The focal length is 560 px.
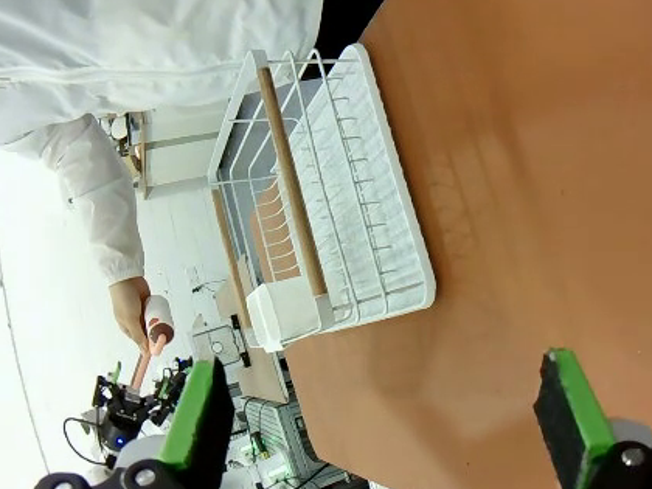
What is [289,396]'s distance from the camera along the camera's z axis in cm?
232.3

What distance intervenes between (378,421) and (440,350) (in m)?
0.29

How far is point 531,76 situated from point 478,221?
0.15 metres

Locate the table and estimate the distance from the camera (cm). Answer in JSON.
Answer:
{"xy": [624, 165], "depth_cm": 33.3}

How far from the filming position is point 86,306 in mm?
4575

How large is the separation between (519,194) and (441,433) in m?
0.35

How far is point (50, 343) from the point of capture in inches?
171.59

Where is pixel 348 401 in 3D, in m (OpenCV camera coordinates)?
(0.037, 0.283, 0.990)

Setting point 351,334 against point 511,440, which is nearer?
point 511,440

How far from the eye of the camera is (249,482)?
3.06m

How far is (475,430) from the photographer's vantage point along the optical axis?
22.69 inches

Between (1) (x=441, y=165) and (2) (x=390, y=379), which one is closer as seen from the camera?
(1) (x=441, y=165)

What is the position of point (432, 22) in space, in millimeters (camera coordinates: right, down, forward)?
(102, -220, 520)

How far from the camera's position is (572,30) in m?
0.35

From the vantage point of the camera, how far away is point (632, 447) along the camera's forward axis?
0.09m

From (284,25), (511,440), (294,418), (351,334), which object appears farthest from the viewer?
(294,418)

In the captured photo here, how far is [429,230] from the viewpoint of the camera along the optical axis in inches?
23.63

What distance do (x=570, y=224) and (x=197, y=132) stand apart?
176.99 inches
